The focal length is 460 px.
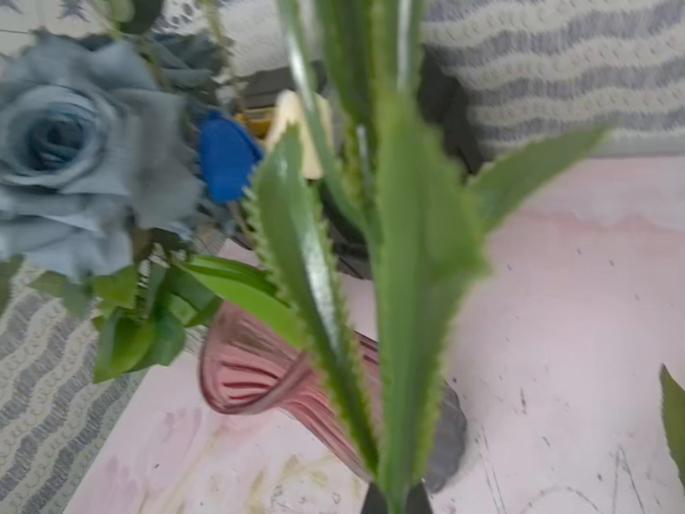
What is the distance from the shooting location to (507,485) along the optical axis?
0.358 metres

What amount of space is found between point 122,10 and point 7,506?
71.3cm

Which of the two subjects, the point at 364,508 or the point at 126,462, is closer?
the point at 364,508

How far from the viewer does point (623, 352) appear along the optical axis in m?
0.352

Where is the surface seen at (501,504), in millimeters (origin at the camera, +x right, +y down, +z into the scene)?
(125, 180, 354)

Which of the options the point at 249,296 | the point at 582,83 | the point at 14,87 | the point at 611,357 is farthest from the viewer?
the point at 582,83

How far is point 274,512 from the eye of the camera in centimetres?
47.9

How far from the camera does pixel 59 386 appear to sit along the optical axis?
730mm

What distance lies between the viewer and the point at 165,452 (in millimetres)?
630

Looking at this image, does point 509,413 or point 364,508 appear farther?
point 509,413

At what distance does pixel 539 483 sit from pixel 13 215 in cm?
36.6

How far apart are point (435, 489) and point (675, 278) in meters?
0.256

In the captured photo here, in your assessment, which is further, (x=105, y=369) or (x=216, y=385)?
(x=105, y=369)

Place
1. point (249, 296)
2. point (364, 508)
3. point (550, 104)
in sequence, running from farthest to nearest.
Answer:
point (550, 104), point (249, 296), point (364, 508)

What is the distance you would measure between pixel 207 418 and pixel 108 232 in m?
0.457

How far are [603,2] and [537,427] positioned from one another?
1.109ft

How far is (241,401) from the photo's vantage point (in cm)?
27.8

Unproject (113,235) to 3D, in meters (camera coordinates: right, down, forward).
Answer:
(-0.099, -0.009, 0.213)

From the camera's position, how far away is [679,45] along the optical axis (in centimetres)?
36.0

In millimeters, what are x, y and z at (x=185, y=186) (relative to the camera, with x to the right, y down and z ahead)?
(-75, -33, 234)

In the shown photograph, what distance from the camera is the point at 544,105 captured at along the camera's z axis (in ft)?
1.580

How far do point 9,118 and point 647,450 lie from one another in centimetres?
41.3

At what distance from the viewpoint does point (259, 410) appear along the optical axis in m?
0.260
